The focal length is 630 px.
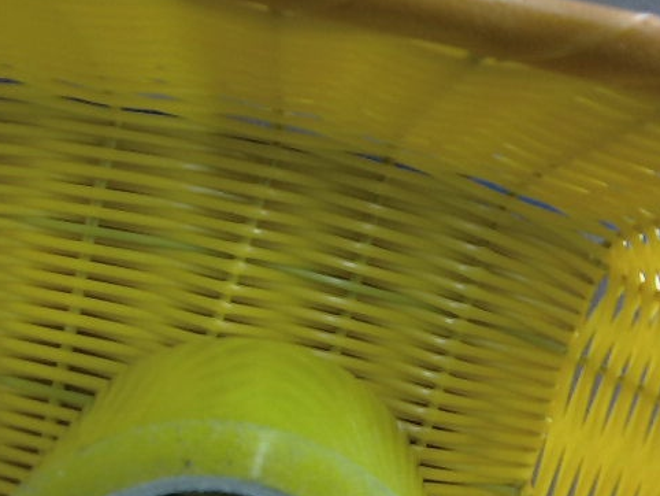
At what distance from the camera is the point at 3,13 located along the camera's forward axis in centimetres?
13.1

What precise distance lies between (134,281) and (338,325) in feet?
0.188

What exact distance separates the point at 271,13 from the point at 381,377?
103 mm

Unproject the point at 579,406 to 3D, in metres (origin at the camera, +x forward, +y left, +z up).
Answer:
(0.173, -0.067, -0.042)

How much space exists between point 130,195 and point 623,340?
134mm

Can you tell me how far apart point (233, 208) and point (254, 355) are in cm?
3.9

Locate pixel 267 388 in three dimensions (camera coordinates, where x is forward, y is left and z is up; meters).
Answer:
(0.142, 0.014, -0.031)

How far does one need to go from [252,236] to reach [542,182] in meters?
0.076

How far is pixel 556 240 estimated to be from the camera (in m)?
0.171

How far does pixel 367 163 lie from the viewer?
16.6 centimetres

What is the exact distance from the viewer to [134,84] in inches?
6.08

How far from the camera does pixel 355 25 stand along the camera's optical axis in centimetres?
11.4

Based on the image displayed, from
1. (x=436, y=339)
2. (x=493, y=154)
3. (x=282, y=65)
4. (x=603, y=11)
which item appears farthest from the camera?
(x=436, y=339)

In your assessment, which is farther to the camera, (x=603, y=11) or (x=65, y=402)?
(x=65, y=402)

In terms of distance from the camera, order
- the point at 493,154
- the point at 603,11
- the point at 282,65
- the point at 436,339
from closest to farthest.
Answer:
the point at 603,11
the point at 282,65
the point at 493,154
the point at 436,339

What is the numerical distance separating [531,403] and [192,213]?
10.7 cm

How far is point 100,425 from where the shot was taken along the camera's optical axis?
0.135m

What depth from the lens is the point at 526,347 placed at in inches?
6.94

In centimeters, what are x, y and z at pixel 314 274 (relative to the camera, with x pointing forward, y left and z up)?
(17.3, 0.4, -0.7)

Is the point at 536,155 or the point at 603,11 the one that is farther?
the point at 536,155

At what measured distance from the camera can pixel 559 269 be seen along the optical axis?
17.3 centimetres

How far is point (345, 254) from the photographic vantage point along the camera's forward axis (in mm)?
173

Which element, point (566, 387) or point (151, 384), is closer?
point (151, 384)
